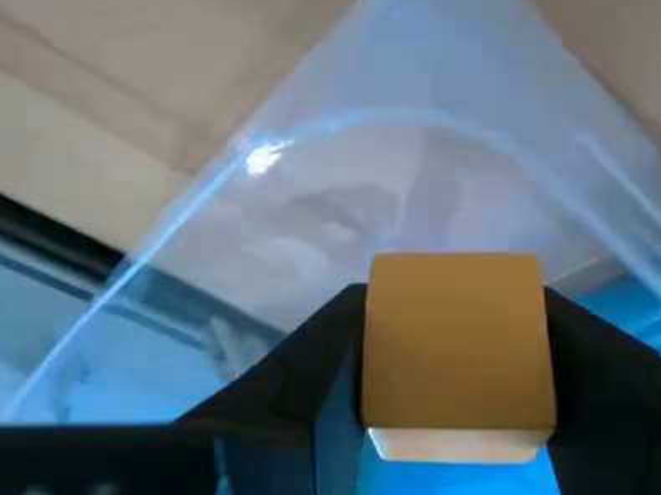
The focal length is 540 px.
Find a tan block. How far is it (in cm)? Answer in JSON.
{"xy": [456, 375], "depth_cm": 8.3}
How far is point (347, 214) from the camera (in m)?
0.184
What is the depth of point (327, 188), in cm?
17.7
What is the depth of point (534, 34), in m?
0.141
